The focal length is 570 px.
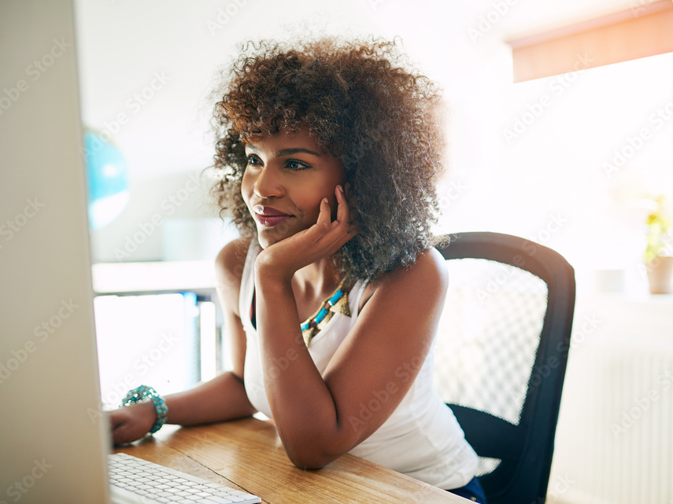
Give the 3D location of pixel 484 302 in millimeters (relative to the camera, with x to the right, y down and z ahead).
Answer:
(355, 121, 1371)

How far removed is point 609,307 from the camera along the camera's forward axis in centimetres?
222

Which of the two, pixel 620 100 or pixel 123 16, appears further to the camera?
pixel 620 100

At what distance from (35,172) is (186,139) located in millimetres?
2087

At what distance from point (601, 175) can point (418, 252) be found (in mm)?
1875

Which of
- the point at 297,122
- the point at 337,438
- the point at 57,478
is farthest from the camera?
the point at 297,122

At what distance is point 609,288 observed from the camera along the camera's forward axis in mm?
2294

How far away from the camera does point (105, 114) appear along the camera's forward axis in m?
2.18

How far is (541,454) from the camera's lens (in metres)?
0.94

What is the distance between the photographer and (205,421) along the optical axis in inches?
41.1

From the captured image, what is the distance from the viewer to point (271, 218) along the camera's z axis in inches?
39.4

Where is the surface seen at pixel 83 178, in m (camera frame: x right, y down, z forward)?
(-0.17, -0.05, 0.37)

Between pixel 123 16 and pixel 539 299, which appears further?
pixel 123 16

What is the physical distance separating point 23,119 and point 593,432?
222 centimetres

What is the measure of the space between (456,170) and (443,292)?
6.55ft

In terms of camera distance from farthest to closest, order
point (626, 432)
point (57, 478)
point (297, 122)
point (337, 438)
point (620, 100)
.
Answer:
point (620, 100) → point (626, 432) → point (297, 122) → point (337, 438) → point (57, 478)

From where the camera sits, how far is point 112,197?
1.99 meters

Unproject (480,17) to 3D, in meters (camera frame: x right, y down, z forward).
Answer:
(0.72, -1.17, 2.83)

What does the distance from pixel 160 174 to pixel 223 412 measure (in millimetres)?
1548

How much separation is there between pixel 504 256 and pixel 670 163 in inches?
70.8

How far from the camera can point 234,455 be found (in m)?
0.87

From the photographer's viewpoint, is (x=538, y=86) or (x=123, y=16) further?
(x=538, y=86)

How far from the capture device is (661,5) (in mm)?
2329
